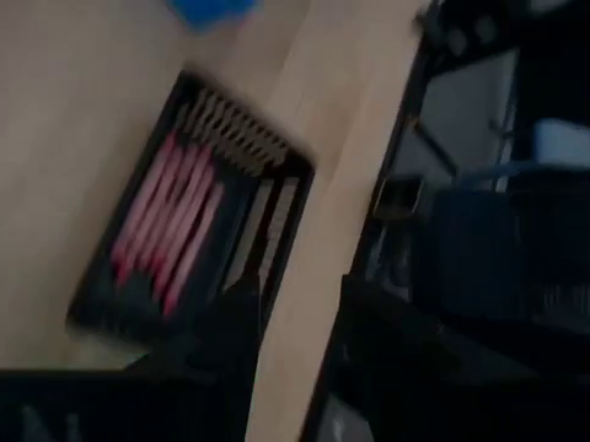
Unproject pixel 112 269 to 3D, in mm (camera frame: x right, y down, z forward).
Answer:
(-111, 30, 235)

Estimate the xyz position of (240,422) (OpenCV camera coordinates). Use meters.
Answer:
(-0.011, 0.039, 0.076)

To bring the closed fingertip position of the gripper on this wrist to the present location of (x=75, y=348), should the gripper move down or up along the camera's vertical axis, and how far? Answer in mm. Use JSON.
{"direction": "down", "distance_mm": 55}

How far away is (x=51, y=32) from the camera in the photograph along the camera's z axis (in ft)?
0.74

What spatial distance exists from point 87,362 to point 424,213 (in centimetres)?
29.5

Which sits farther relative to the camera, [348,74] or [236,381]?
[348,74]

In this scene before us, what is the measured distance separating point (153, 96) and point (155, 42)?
0.04 m

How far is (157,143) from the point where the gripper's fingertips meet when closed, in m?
0.15

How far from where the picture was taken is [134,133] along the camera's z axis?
0.25 m

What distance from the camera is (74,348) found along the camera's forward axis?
22.2cm

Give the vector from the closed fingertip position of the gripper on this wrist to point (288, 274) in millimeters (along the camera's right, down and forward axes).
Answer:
(-8, 24, 221)

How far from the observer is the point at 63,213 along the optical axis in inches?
8.77

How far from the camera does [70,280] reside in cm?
22.3

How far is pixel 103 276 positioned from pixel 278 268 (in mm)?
108

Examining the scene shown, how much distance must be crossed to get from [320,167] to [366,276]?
114mm

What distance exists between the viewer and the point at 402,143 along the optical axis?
0.45 meters

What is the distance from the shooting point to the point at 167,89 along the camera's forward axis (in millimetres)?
271

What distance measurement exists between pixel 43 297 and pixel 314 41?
30.5 centimetres

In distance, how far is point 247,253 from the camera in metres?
0.28

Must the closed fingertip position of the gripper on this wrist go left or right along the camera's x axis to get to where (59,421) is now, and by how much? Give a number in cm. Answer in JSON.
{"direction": "left", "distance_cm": 2.3}

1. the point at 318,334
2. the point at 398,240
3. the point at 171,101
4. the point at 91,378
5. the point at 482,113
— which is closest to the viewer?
the point at 91,378

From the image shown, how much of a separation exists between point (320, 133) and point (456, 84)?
7.442ft

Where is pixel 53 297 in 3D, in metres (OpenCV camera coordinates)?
(-0.138, 0.044, 0.217)

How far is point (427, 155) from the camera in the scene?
2075mm

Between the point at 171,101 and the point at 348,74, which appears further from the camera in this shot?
the point at 348,74

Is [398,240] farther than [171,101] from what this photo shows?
Yes

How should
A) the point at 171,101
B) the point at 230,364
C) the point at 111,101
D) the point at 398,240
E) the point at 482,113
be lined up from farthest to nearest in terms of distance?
the point at 482,113 > the point at 398,240 > the point at 111,101 > the point at 171,101 > the point at 230,364
